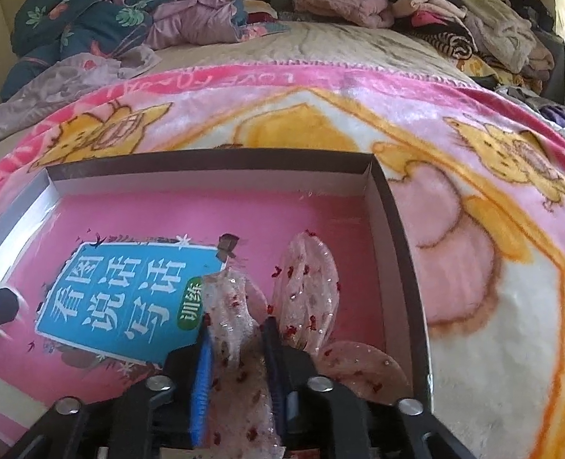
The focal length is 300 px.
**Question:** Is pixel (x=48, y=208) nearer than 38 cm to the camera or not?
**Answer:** Yes

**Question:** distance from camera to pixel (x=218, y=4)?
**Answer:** Pixel (x=218, y=4) sits about 81.4 cm away.

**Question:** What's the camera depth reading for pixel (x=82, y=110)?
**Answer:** 39.5 cm from the camera.

